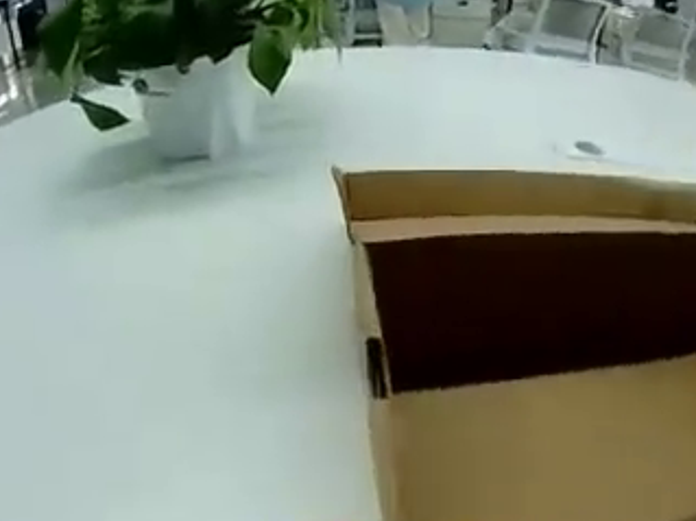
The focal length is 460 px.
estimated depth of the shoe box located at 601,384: 24 centimeters
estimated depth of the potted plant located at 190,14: 38 centimeters
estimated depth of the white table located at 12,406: 26 centimeters
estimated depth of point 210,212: 43 centimeters
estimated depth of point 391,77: 76 centimeters
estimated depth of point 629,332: 25 centimeters
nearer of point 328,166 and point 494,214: point 494,214
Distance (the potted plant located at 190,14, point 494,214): 34 centimeters
